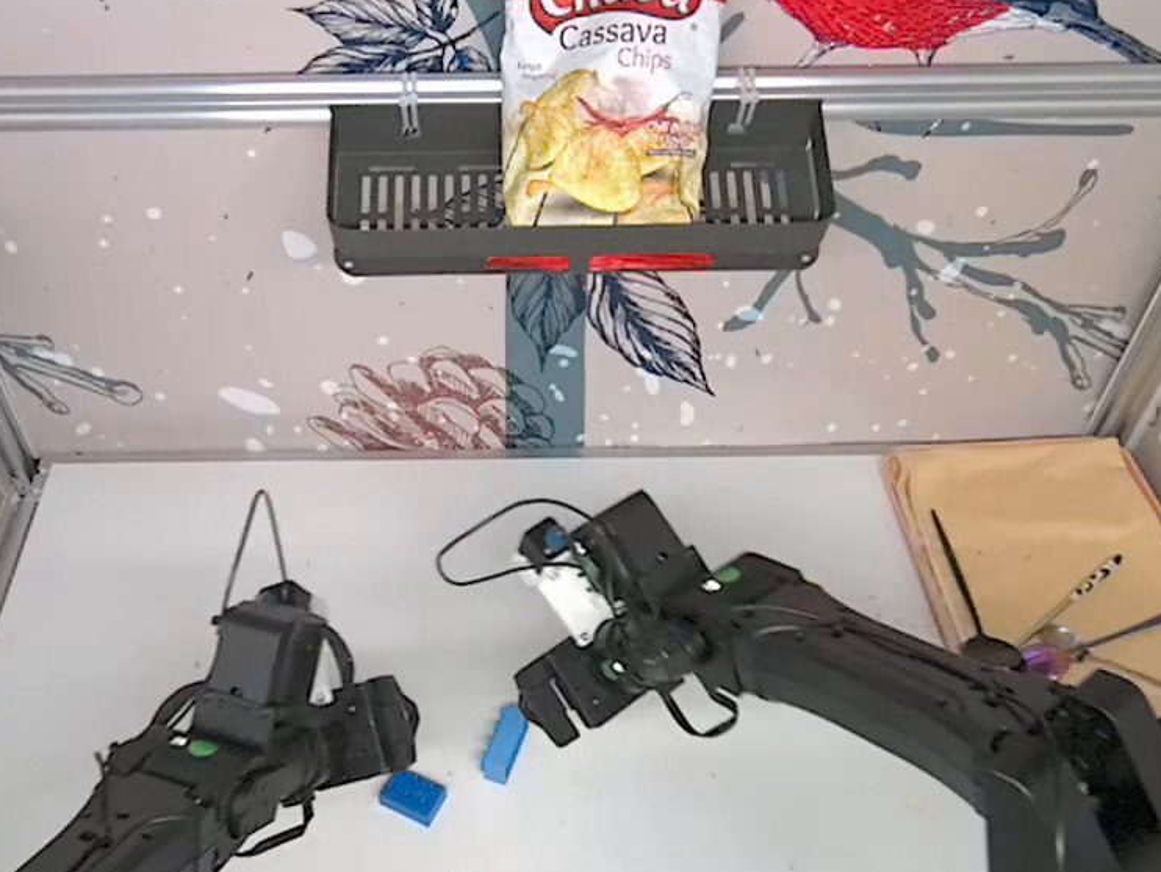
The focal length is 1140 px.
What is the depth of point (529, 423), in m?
1.264
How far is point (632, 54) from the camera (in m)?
0.859
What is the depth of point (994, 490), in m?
1.176
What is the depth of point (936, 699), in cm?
57.1
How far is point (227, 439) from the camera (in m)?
1.259
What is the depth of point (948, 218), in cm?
110.2
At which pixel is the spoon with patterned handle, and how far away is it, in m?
(1096, 578), 1.106 m
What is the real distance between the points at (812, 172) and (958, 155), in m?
0.199
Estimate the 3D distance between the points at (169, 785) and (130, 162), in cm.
65.8
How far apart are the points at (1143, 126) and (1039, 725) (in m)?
0.737
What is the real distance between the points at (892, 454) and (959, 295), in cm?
17.4
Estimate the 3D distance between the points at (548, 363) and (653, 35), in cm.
40.9
